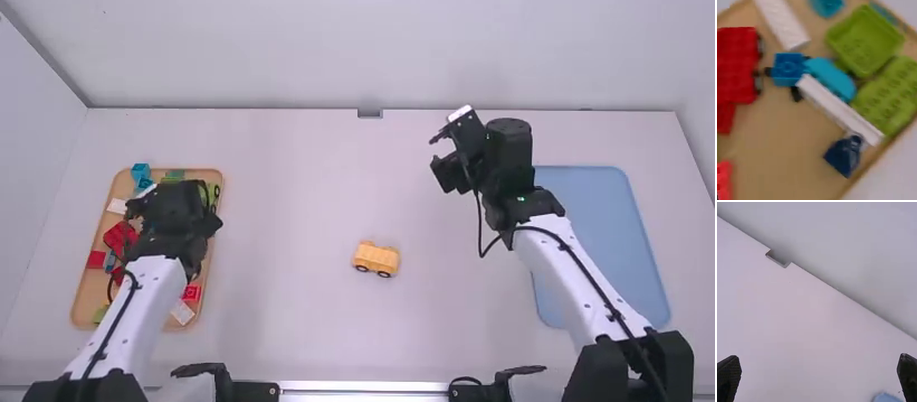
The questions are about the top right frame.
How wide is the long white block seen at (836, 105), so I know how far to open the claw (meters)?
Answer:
Roughly 0.019m
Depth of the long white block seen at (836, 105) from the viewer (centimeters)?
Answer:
Roughly 21.0cm
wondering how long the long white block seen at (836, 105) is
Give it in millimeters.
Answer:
Roughly 99mm
